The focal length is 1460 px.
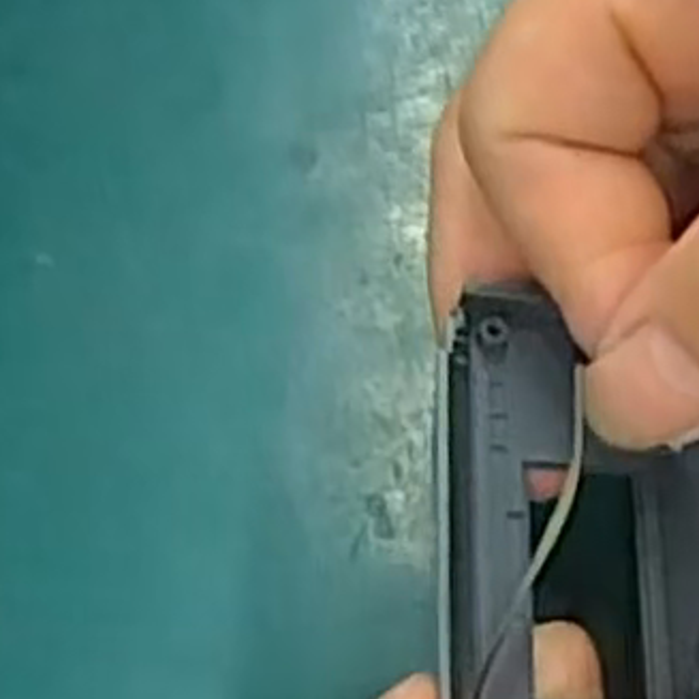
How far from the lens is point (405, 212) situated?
25.7 cm

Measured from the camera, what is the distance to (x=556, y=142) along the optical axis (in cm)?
17.6

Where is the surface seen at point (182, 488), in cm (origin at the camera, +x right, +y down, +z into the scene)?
(-2.7, 2.2, 23.7)

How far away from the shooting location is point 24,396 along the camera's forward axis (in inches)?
9.69

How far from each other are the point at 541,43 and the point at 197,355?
0.318 feet

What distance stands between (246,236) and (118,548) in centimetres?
5.9

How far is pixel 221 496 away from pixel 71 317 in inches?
1.67

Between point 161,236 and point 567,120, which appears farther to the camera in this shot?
point 161,236

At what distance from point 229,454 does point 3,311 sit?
0.049 m

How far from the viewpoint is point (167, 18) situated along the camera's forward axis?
27.9 cm

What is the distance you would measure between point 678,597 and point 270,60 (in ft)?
0.442

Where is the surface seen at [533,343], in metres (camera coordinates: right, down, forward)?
(0.025, -0.001, 0.194)

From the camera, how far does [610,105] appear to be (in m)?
0.175

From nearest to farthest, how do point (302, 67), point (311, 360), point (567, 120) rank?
point (567, 120) → point (311, 360) → point (302, 67)

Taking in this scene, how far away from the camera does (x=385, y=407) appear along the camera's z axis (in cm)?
24.1

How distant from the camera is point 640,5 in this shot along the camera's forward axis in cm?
16.7

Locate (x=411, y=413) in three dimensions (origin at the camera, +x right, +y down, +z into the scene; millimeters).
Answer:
(10, 11, 240)

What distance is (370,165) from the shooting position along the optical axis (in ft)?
0.857

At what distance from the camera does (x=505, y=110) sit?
0.176 meters

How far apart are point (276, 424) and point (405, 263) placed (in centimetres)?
3.7

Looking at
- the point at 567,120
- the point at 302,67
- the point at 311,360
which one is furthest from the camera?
the point at 302,67
